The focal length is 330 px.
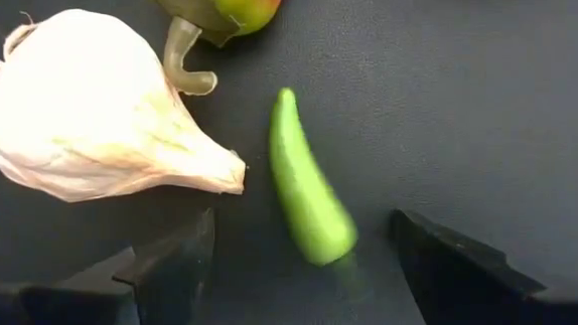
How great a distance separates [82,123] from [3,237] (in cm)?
7.5

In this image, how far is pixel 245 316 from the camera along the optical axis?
0.361 ft

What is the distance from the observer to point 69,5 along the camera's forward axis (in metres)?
0.108

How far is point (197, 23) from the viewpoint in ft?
0.283

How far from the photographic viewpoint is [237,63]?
0.354ft

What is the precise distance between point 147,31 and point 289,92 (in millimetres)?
52

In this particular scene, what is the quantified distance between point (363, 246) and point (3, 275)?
125mm

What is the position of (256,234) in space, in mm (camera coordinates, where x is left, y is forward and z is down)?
(11, 110, 24)

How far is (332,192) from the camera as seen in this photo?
4.21 inches

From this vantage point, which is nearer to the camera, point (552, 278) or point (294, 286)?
point (552, 278)

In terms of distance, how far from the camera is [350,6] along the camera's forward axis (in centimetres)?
10.7

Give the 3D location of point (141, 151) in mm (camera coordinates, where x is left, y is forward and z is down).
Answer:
(36, 79, -3)

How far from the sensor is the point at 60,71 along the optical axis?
0.234 ft

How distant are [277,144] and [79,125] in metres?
0.054

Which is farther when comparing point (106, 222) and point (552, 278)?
point (106, 222)

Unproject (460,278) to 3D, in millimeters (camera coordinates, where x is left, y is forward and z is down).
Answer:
(-39, 75, 26)

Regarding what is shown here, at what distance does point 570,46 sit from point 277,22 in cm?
9.4

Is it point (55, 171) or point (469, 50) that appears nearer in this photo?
point (55, 171)

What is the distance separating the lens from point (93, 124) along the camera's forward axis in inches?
2.85

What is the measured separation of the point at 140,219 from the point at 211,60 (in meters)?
0.059

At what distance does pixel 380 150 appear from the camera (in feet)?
0.355
